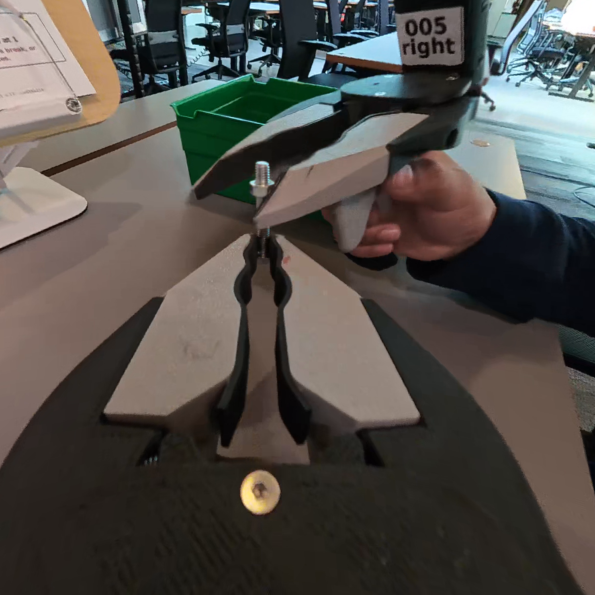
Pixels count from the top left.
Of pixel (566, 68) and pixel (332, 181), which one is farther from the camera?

pixel (566, 68)

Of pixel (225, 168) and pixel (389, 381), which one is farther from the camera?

pixel (225, 168)

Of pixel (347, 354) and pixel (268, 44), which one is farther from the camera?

pixel (268, 44)

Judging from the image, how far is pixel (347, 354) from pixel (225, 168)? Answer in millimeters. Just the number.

114

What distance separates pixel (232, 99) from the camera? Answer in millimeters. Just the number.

445

